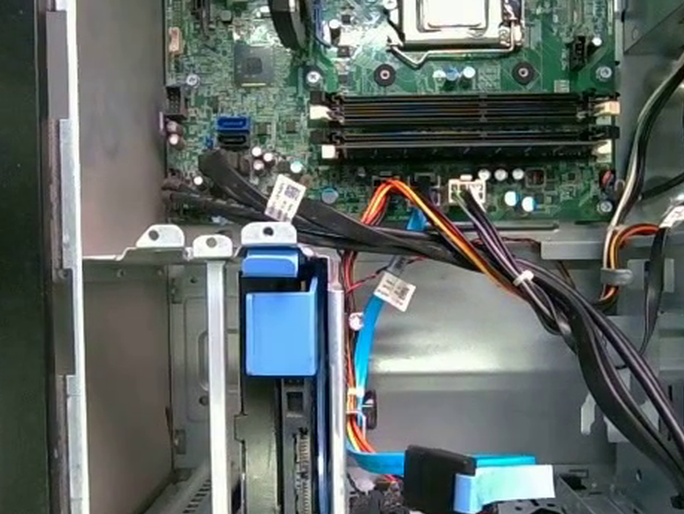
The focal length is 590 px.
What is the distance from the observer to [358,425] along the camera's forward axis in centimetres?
25.7

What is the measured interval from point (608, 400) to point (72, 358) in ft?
0.615

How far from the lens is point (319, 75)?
324 millimetres

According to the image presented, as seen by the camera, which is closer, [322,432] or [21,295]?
[21,295]

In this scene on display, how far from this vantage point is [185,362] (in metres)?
0.337

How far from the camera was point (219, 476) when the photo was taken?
0.612 ft

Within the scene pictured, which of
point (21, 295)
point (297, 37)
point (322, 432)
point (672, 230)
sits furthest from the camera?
point (297, 37)

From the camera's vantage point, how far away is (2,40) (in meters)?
0.170

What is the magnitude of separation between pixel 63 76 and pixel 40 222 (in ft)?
0.144

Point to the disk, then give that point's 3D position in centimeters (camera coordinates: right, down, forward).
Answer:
(297, 470), at (-1.5, 7.0, 19.0)

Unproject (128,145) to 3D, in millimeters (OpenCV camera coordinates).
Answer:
(-97, -51, 272)

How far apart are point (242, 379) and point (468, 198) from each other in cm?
15.3

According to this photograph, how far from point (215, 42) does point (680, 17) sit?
0.235m

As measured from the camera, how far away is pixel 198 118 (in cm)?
32.7

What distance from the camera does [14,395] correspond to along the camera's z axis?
0.168m

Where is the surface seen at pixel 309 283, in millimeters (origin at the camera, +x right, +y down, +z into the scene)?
(-11, 9, 197)

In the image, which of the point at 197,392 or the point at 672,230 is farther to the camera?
the point at 197,392

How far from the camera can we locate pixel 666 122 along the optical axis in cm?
32.6
